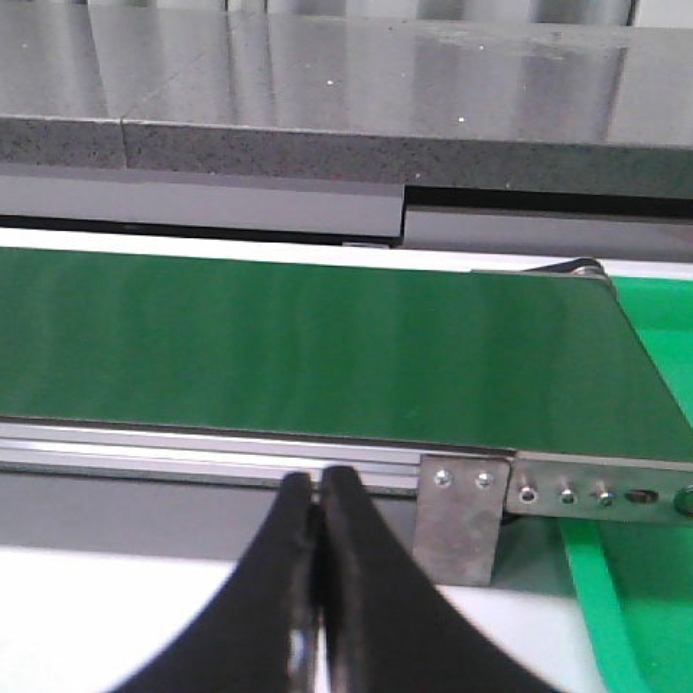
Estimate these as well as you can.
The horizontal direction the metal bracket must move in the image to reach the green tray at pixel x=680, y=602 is right.
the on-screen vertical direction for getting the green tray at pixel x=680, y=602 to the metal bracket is up
